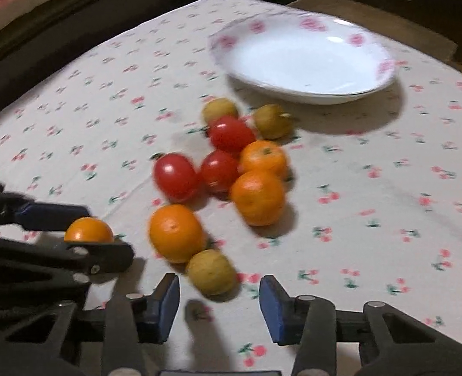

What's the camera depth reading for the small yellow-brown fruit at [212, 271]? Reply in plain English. It's 0.168 metres away.
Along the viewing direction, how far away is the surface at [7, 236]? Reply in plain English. 0.212 metres, roughly.
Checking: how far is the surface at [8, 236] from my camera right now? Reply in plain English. Somewhere near 0.211 metres.
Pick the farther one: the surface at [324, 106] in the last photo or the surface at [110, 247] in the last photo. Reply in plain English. The surface at [324, 106] in the last photo, it's more distant.
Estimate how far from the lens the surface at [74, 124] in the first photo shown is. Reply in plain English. 0.285 metres, roughly.
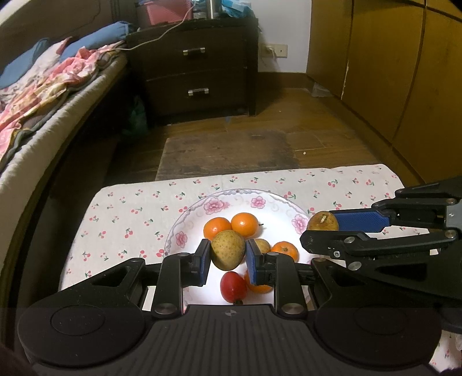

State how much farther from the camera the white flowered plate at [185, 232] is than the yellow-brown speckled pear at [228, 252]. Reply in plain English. Estimated 0.120 metres.
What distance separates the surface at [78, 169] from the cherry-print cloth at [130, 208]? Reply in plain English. About 0.198 metres.
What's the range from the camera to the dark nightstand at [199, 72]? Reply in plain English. Its depth is about 0.831 metres.
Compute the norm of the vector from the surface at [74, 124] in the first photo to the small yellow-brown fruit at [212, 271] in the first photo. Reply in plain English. They're about 0.214 metres apart.
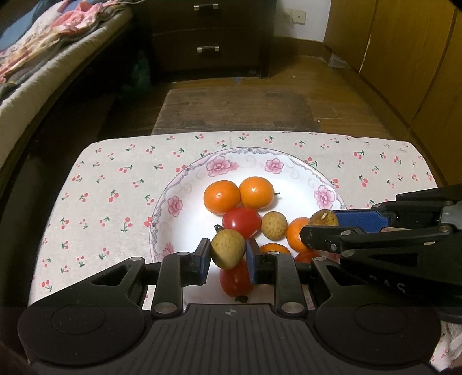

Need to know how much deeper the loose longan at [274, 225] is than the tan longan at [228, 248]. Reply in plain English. Around 0.047 metres deeper.
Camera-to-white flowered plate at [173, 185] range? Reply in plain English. Around 0.207 metres.
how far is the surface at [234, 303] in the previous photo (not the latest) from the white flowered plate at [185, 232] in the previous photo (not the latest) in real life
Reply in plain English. About 0.110 metres, straight-line.
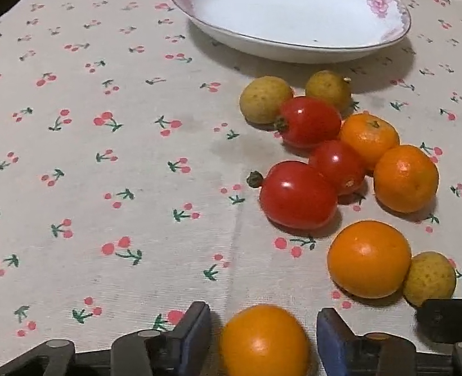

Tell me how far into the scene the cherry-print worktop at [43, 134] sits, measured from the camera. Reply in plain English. About 0.232 metres.
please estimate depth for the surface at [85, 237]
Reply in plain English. Close to 0.191 metres.
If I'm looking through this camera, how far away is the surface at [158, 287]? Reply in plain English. 0.177 metres or so.
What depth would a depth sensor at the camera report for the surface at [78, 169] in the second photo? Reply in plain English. Maybe 0.386 metres.
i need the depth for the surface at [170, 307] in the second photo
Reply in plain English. Close to 0.060 metres.
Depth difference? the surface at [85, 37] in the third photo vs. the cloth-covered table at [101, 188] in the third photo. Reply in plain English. The surface at [85, 37] in the third photo is farther by 0.079 metres.
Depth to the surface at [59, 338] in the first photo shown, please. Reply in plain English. I'd estimate 0.063 metres.
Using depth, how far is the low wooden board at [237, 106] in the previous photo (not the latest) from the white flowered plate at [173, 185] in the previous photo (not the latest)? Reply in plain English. Best guess: 0.214 metres.
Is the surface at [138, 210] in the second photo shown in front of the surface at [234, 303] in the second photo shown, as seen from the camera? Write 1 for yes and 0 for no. 0
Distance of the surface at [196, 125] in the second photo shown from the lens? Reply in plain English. 0.990 metres, roughly.
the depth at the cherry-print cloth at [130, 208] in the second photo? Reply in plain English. About 0.324 metres.
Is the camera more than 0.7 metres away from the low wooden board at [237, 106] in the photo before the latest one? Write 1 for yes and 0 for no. 0
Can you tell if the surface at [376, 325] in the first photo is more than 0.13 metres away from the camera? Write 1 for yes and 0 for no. 0
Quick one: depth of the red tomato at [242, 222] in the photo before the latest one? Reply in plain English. About 0.188 metres.
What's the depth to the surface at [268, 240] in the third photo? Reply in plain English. The surface at [268, 240] in the third photo sits about 0.202 metres away.
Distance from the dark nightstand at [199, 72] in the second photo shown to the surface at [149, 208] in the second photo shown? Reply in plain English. Around 0.752 metres, point to point.
